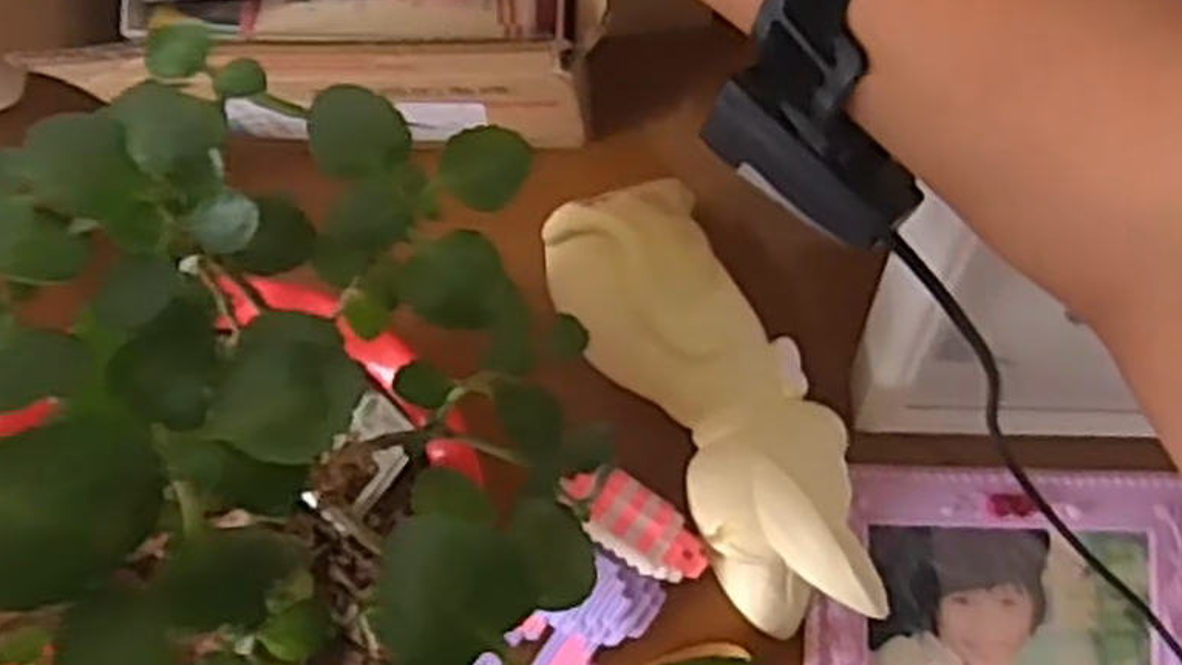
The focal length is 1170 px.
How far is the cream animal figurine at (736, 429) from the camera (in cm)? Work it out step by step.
Edge pixels: (612, 191), (866, 620)
Real size ≈ 23.7 cm
Size in the image = √((866 − 612)² + (620 − 191)²) = 499 px
Depth = focal length × real size ÷ size in the image = 1170 × 23.7 ÷ 499 = 55.6 cm
